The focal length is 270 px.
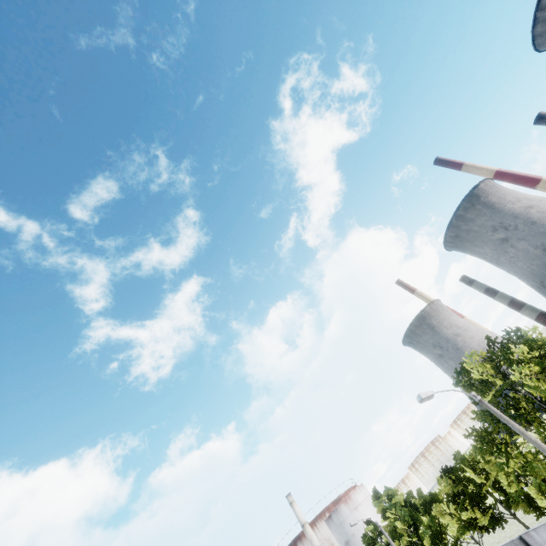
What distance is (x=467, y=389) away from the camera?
58.7ft

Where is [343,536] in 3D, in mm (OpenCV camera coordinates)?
(16073, 60103, 62344)

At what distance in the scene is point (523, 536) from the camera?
15.2 metres

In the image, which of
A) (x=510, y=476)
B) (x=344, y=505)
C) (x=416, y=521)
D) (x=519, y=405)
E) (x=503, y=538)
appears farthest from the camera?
(x=344, y=505)

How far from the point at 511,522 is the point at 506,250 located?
65.8 m

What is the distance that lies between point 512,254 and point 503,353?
78.7m

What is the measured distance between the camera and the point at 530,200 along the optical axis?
73.9 meters

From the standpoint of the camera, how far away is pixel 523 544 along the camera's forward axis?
15.2 metres

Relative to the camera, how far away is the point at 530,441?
1172 cm

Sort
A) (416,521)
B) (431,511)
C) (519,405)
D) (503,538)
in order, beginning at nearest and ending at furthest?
(519,405) < (431,511) < (416,521) < (503,538)

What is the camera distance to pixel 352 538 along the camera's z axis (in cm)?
6097

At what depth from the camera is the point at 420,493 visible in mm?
37844

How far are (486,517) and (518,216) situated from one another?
260 feet

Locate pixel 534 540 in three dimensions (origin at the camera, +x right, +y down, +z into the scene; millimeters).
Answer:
(14068, 14389, 14688)

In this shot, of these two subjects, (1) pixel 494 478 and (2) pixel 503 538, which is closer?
(1) pixel 494 478

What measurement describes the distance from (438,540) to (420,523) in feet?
18.5

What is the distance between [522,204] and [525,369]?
84121mm

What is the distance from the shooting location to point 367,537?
3812 cm

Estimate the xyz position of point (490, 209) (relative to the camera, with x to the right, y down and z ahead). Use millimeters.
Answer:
(62079, -18101, 77750)

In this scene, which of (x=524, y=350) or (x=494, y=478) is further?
(x=494, y=478)

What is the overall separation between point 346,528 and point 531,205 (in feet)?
306

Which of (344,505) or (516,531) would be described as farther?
(344,505)

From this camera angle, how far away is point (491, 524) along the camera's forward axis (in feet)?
70.7
